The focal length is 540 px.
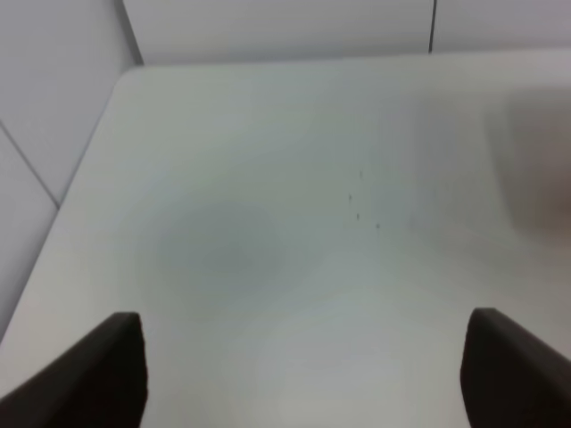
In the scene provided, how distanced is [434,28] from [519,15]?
10.5 centimetres

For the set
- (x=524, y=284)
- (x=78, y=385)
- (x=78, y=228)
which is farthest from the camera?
(x=78, y=228)

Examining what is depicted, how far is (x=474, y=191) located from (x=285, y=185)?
7.58 inches

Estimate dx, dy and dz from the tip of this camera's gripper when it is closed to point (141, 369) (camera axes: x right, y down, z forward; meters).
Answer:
(-0.032, -0.001, -0.019)

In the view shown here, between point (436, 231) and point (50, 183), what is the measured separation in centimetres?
40.3

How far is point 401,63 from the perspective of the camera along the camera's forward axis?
0.711 metres

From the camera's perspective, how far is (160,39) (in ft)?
2.513

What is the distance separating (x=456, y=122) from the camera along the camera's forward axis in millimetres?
622

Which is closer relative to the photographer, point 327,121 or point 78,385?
point 78,385

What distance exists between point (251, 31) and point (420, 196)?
354mm

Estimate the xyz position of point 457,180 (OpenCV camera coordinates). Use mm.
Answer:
(172, -38, 560)

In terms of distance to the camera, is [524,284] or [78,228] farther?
[78,228]

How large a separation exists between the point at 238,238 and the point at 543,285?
0.279m

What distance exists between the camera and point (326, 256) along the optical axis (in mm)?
510

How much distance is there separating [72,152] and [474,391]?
60.4 centimetres

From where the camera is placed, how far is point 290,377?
0.433 meters

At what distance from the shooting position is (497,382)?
0.317 feet

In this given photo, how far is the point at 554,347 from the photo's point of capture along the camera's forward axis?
426 millimetres

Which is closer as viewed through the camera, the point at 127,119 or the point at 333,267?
the point at 333,267

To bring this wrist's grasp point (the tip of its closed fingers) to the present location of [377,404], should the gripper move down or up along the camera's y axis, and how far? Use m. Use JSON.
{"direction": "down", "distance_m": 0.111}

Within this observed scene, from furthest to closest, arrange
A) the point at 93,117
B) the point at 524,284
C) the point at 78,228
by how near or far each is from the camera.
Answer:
the point at 93,117, the point at 78,228, the point at 524,284

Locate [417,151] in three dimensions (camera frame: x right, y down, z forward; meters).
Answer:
(0.139, -0.073, 0.597)

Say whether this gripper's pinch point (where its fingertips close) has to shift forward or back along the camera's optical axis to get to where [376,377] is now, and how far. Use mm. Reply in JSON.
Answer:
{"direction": "forward", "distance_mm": 302}

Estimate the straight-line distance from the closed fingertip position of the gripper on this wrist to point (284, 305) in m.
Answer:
0.358

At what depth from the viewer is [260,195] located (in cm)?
57.4

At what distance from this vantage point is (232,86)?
0.717m

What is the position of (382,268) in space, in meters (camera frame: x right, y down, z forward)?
(0.084, 0.047, 0.494)
